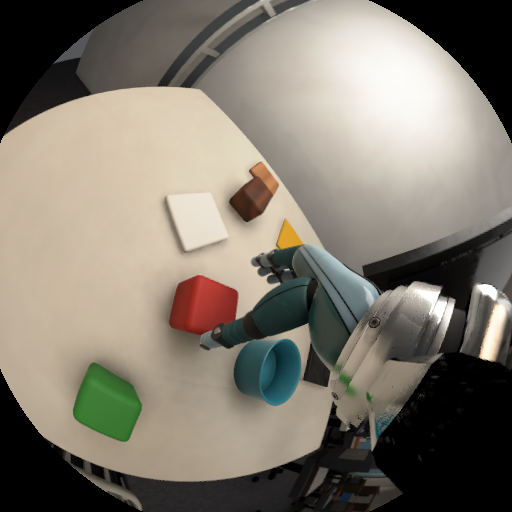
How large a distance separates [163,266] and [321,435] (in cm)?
72.9

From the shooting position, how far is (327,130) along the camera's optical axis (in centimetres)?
54.7

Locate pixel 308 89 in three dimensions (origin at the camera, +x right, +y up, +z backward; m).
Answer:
(0.220, 0.699, -0.434)

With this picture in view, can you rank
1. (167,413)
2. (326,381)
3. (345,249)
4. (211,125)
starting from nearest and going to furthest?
(167,413) < (211,125) < (326,381) < (345,249)

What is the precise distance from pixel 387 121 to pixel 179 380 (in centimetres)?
101.7

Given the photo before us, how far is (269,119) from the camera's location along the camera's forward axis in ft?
1.929

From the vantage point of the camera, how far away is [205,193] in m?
0.261

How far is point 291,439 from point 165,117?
79.7 cm

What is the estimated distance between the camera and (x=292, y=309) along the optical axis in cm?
7.6

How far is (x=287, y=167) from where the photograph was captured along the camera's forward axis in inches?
29.02

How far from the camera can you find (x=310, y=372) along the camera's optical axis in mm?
341

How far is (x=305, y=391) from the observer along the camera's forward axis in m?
0.324

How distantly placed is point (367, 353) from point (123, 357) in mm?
206

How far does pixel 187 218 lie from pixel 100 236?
0.123 metres

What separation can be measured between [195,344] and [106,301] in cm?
12.1

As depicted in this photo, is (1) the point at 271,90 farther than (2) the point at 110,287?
Yes

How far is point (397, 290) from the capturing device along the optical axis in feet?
0.145

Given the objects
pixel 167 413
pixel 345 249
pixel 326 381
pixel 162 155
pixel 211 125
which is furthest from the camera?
pixel 345 249

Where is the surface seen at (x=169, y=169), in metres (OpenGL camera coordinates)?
(-0.142, 0.142, -0.226)

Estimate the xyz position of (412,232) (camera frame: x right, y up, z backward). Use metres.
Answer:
(0.928, 0.139, -0.687)

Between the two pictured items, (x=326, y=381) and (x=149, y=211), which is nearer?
(x=149, y=211)

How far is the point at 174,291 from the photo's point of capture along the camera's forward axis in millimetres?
190

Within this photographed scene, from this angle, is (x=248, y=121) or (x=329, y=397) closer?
(x=329, y=397)
